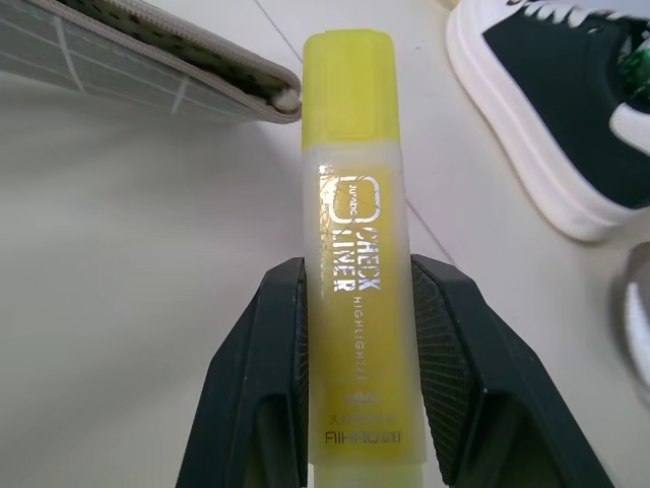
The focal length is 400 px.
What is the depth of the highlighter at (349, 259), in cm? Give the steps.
Actual size: about 2.2 cm
Opposite edges: (306, 260), (410, 258)
Size in pixels = sqrt((410 - 306)^2 + (260 - 258)^2) = 104 px
Depth = focal length * actual size / size in pixels = 400 * 2.2 / 104 = 8.5 cm
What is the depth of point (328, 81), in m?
0.099
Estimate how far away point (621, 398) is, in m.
0.247
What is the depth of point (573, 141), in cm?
27.8
